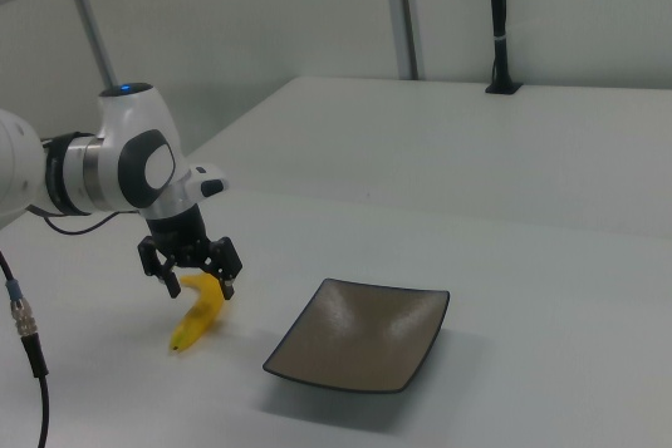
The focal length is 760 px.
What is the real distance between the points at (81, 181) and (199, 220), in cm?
20.9
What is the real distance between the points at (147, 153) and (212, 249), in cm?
21.8
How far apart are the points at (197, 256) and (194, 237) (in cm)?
3.9
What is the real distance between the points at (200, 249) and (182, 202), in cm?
8.7
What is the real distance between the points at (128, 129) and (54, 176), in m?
0.104
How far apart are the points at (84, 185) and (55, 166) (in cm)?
4.4
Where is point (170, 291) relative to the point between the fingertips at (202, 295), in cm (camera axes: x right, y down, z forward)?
-5.0, -0.6, -0.3
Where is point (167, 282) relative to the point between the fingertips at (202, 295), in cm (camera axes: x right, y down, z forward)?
-5.1, -2.0, -1.4
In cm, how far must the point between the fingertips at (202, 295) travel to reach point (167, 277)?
5.9
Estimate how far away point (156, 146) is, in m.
0.959
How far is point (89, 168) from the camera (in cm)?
92.0
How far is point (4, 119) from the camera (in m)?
0.708
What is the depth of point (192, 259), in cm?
112.0
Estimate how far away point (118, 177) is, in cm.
91.7
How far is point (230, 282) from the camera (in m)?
1.158
